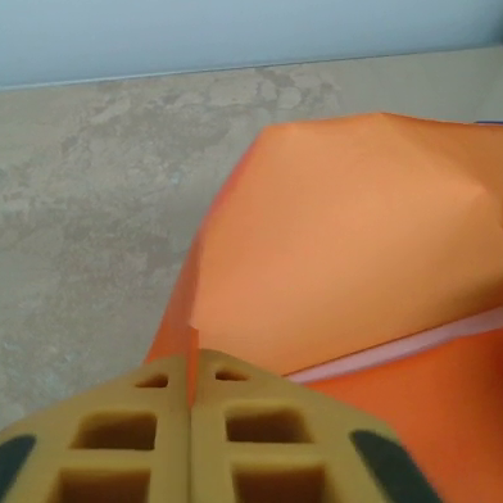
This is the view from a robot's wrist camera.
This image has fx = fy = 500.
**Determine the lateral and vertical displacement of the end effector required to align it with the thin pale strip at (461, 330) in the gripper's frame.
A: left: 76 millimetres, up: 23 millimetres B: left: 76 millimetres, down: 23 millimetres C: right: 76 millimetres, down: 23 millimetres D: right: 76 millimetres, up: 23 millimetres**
C

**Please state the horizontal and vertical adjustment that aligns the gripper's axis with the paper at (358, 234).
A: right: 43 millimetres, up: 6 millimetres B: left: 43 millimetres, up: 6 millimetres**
A

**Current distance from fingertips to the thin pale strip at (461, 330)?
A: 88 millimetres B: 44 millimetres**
A

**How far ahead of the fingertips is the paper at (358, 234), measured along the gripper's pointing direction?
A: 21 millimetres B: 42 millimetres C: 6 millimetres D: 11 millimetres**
B

